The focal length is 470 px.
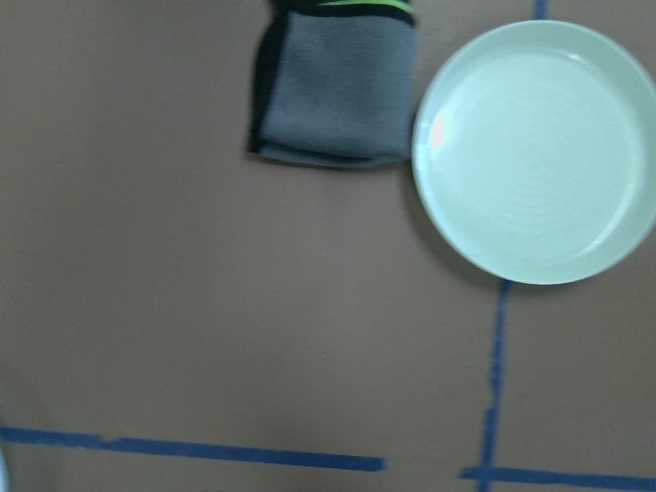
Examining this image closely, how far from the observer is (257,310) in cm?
33.5

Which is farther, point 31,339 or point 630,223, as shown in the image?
point 630,223

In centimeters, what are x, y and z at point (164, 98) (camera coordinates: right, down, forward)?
(-11.7, -10.3, 33.6)

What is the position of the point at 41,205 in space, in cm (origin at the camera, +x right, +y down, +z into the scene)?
(-20.0, -2.7, 32.8)

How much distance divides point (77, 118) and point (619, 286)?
1.354ft

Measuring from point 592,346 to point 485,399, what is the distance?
0.090 meters

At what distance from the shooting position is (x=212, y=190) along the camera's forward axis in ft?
1.103

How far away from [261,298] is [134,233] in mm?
100

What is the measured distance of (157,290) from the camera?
13.04 inches

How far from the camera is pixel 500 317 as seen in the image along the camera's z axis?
347 mm

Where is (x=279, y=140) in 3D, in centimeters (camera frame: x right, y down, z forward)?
(-3.4, -7.1, 32.4)

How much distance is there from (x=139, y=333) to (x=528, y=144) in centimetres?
31.1

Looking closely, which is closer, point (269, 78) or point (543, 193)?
point (269, 78)

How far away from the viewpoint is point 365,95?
1.074 feet

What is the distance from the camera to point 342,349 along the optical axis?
338 millimetres

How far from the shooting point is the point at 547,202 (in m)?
0.350

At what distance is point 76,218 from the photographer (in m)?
0.330

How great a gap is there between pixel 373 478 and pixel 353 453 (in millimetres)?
23

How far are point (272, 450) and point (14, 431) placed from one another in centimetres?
17.5

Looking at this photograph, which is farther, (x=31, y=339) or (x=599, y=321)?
(x=599, y=321)

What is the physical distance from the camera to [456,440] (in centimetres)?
34.0
